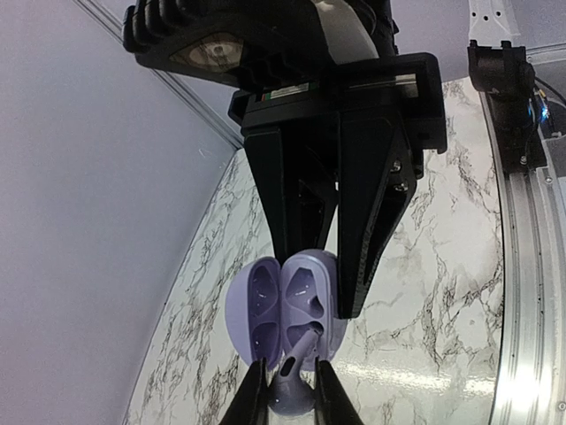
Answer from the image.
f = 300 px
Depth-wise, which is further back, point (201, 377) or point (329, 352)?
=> Point (201, 377).
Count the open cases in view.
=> One
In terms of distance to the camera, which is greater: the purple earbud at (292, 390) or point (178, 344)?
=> Point (178, 344).
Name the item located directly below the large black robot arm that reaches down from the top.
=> An open light purple case
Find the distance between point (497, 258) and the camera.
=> About 29.4 centimetres.
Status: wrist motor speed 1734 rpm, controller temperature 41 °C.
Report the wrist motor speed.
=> 1734 rpm
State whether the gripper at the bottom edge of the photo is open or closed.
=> It is closed on a small object.
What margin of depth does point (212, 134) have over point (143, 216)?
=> About 18.9 centimetres.
